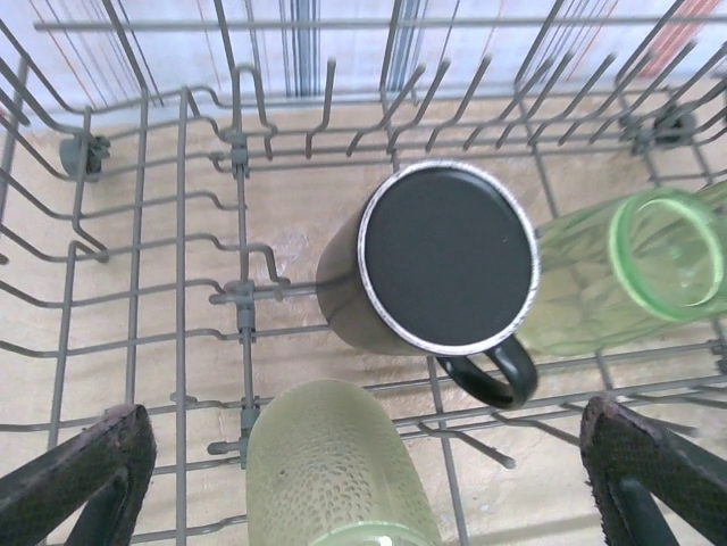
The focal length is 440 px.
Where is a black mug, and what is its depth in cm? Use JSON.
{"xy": [429, 272], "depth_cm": 17.6}
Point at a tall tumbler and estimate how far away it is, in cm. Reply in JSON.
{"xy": [634, 264], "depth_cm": 19.5}
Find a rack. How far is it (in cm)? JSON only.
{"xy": [621, 113], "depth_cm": 34.4}
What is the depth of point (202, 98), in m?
0.359
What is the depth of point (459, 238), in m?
0.183
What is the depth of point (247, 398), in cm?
24.8
